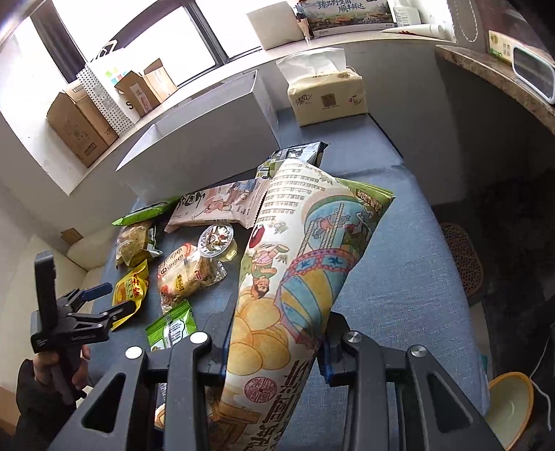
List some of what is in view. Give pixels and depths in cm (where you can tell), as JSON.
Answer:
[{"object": "tissue pack", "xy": [326, 94], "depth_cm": 32.7}, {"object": "yellow-rimmed bowl", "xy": [511, 403]}, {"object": "blue worktop", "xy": [403, 277], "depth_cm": 16.7}, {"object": "large chip bag", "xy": [299, 277], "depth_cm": 7.7}]

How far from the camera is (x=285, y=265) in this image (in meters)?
0.080

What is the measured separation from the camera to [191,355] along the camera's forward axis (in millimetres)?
62

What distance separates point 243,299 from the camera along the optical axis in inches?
3.05

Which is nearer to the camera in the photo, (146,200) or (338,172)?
(338,172)

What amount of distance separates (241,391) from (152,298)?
10.31 inches

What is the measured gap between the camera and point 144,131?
0.497 meters

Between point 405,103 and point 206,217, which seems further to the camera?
point 405,103

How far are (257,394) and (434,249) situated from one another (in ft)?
0.636

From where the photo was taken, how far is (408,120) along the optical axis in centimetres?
45.8

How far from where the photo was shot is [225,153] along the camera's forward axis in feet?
1.069

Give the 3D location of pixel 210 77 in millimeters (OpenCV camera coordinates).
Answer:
(-208, -476, 569)

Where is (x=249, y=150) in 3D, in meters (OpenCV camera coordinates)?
(-0.043, -0.116, 0.324)

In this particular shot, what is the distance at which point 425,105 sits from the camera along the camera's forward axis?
0.416 metres

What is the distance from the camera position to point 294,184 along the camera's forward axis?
97mm

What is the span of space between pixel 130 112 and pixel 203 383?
1.017m

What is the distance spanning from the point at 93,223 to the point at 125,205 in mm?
313

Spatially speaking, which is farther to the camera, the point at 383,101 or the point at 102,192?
the point at 102,192
